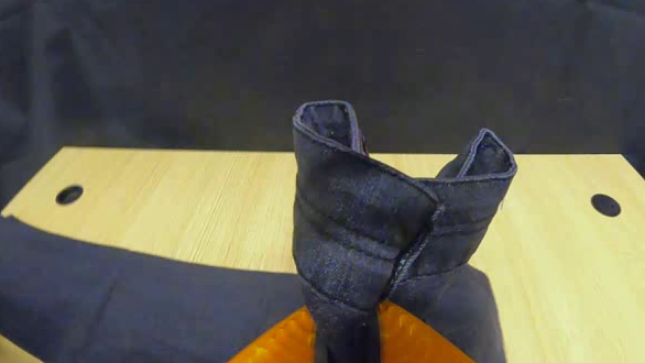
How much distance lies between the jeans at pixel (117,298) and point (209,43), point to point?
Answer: 37.7 cm
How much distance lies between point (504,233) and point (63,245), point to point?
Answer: 58.0 cm
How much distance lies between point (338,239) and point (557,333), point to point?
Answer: 30.0 cm
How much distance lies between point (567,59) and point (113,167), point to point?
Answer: 74.2 cm
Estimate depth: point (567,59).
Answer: 36.0 cm
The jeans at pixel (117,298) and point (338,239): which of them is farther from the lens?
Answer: The jeans at pixel (117,298)
